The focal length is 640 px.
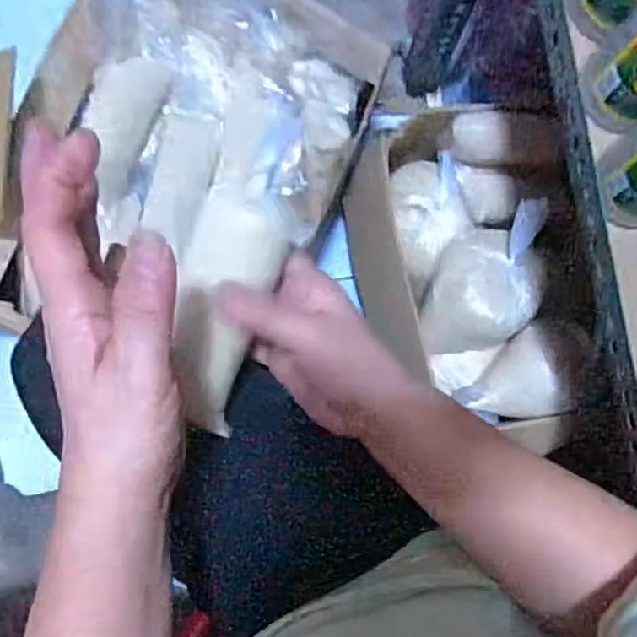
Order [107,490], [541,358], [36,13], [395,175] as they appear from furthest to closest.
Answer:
[36,13] → [395,175] → [541,358] → [107,490]

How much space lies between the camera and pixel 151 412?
26.6 centimetres

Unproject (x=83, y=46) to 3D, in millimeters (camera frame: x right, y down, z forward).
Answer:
(-215, -240, 701)

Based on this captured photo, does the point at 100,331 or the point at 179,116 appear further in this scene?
the point at 179,116

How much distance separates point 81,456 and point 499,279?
19.77 inches

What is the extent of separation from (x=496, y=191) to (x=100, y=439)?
570mm

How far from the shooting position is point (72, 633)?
26.4 centimetres

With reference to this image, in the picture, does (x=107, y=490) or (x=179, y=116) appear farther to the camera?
(x=179, y=116)

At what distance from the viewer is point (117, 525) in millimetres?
271

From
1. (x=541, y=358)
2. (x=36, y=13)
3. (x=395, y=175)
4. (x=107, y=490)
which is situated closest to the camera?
(x=107, y=490)

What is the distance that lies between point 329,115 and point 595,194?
308 mm

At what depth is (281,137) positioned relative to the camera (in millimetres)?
709

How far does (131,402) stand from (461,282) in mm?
475

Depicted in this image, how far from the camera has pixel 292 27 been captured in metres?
0.69

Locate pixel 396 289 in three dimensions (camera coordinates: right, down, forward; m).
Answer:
(0.089, -0.023, 0.727)

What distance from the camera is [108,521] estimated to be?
0.883 feet

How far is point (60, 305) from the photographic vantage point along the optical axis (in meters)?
0.27

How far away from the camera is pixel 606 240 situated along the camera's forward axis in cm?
47.0

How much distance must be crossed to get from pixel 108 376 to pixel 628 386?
367 millimetres

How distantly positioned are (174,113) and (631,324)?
494mm

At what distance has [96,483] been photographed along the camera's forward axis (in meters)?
0.27

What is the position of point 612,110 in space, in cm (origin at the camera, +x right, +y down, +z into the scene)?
(21.0, -14.0, 47.5)

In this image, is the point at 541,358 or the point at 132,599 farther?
the point at 541,358
